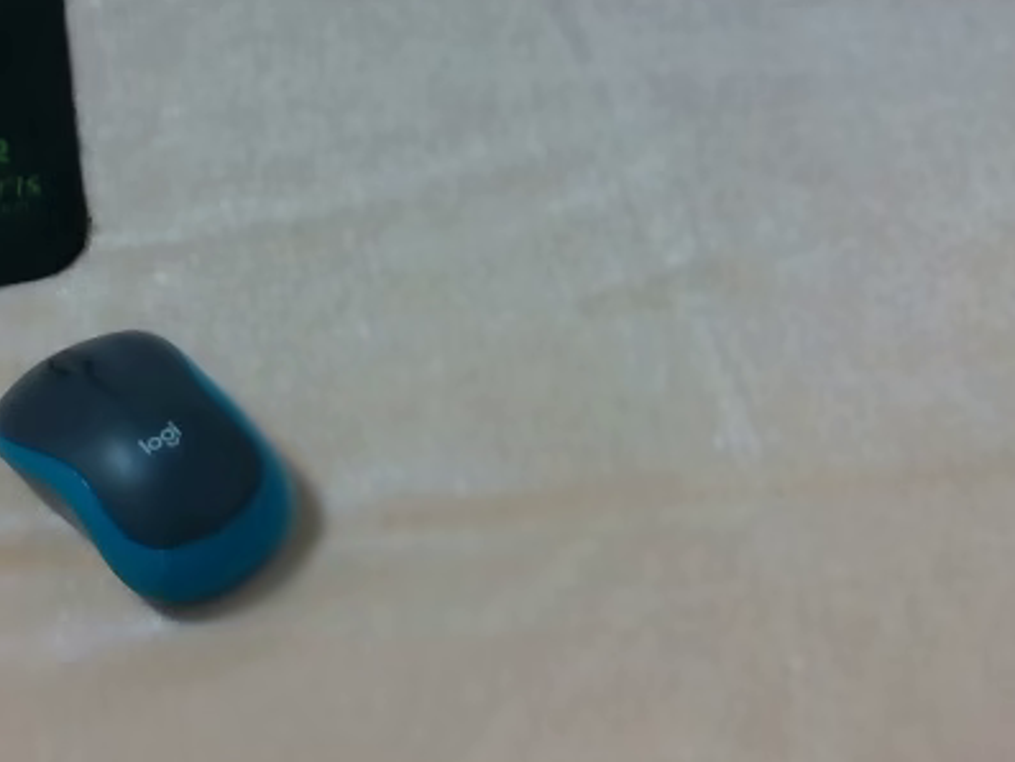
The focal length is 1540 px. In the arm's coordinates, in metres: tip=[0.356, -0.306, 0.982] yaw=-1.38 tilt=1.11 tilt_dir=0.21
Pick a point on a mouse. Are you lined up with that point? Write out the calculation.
Mouse: pixel (118, 428)
Going straight down, the gripper lands: below the picture
Gap right in the picture ≈ -0.080 m
Gap up in the picture ≈ 0.185 m
Picture right, in the arm's axes = (cos(yaw), sin(yaw)) = (cos(-1.38), sin(-1.38)) = (0.190, -0.982)
Picture up, in the arm's axes = (-sin(yaw), cos(yaw)) = (0.982, 0.190)
Move = gap right * picture right + gap up * picture up = -0.080 * (0.190, -0.982) + 0.185 * (0.982, 0.190) = (0.166, 0.114) m
Target = tip + move = (0.356, -0.306) + (0.166, 0.114) = (0.522, -0.192) m
Distance to move = sqrt(0.166^2 + 0.114^2) = 0.201 m
Lined up (within 0.02 m)? 0.201 >= 0.02, so no
